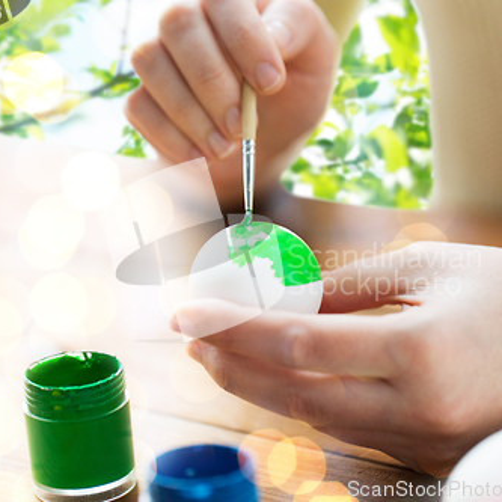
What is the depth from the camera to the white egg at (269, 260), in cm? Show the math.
Edge pixels: (191, 266), (322, 287)
True size across the line of sight ≈ 4.7 cm
Size in pixels = sqrt((322 - 191)^2 + (287 - 266)^2) = 133 px
Focal length ≈ 1610 px
Depth = focal length * true size / size in pixels = 1610 * 4.7 / 133 = 56.9 cm
